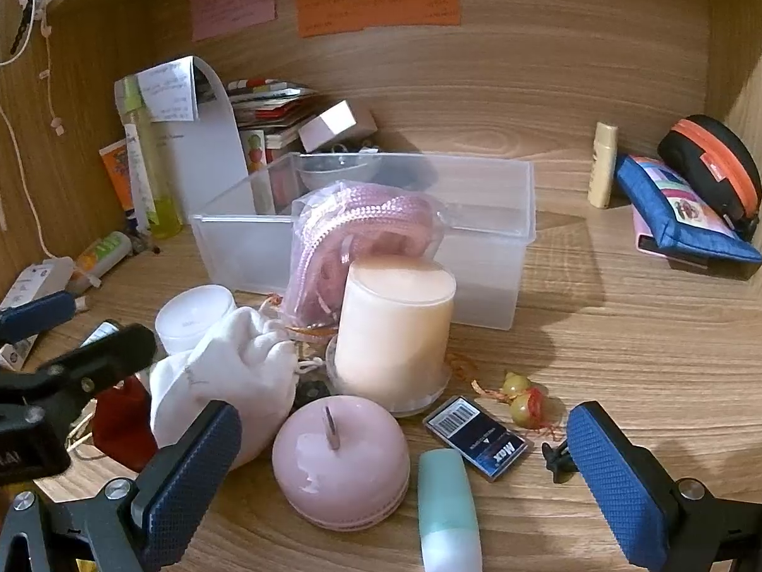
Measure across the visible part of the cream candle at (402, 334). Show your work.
Actual size ≈ 5.2 cm
Opposite edges: (339, 329), (447, 339)
Size in the image = sqrt((447 - 339)^2 + (339 - 329)^2) = 108 px
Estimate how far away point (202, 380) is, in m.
0.16
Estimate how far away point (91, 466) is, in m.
0.17
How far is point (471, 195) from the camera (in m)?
0.37
